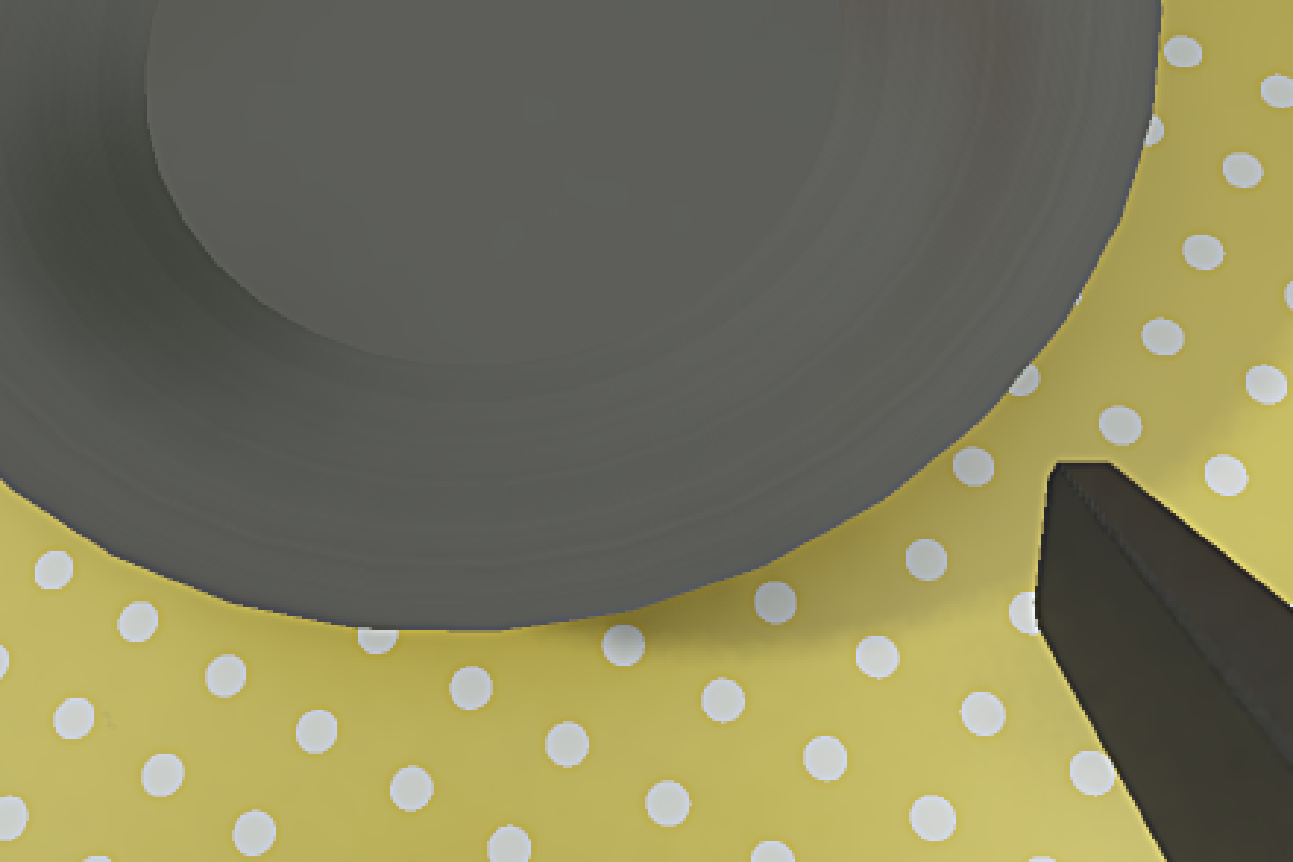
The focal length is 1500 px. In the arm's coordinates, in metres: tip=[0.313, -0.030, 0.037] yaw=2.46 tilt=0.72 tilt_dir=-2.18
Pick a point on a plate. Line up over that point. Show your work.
Plate: at (488, 107)
Where the gripper would land, going straight down: (539, 683)
Gap right in the image ≈ -0.008 m
Gap up in the image ≈ 0.080 m
Image right, in the arm's axes = (cos(yaw), sin(yaw)) = (cos(2.46), sin(2.46)) = (-0.777, 0.630)
Image up, in the arm's axes = (-sin(yaw), cos(yaw)) = (-0.630, -0.777)
Move = gap right × image right + gap up × image up = -0.008 × (-0.777, 0.630) + 0.080 × (-0.630, -0.777) = (-0.044, -0.067) m
Target = tip + move = (0.313, -0.030) + (-0.044, -0.067) = (0.269, -0.097) m
Distance to move = √((-0.044)² + (-0.067)²) = 0.080 m
Lined up already (within 0.02 m)? 0.080 ≥ 0.02, so no
